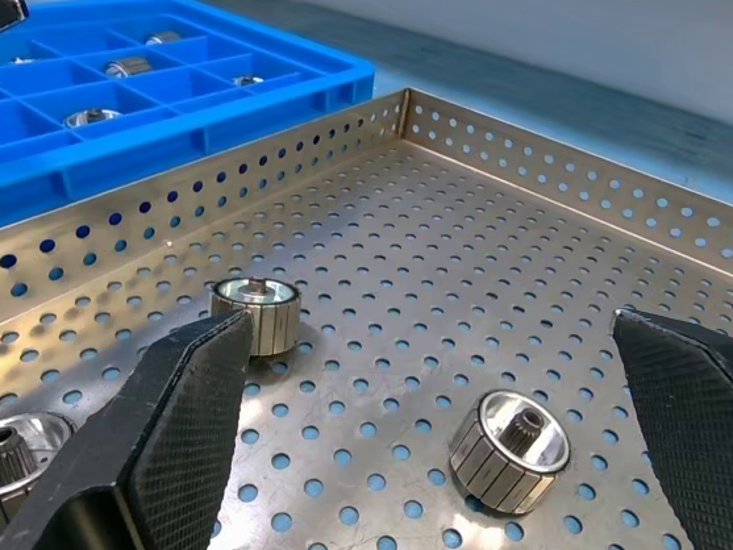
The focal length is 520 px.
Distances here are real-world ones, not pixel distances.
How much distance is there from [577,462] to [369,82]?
0.903 feet

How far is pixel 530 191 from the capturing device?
37.4 centimetres

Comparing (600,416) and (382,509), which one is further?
(600,416)

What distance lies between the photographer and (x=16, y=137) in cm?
29.4

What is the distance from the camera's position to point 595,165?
34.8 cm

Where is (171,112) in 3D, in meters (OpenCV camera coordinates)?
(-0.118, -0.098, 0.313)

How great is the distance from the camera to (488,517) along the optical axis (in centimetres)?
17.9

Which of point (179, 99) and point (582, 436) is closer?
point (582, 436)

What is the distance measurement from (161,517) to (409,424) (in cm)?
15.3

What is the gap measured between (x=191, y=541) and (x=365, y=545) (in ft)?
0.369

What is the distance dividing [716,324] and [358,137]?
0.827 feet

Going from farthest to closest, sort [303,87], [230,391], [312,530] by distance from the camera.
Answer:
[303,87], [312,530], [230,391]

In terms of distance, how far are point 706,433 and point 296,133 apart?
11.11 inches

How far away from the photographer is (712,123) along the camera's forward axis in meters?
0.526

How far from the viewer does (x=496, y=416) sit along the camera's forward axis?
0.603 feet

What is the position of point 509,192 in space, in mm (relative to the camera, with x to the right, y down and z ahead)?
(102, -59, 370)

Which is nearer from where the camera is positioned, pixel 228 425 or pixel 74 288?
pixel 228 425

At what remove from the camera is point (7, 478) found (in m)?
0.141

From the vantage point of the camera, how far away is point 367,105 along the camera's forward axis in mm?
366

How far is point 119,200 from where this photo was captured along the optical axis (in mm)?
236

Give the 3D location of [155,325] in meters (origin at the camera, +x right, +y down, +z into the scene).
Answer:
(-0.093, 0.022, 0.229)

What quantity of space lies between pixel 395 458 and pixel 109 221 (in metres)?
0.168

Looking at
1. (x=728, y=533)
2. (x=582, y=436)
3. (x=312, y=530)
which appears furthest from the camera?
(x=582, y=436)
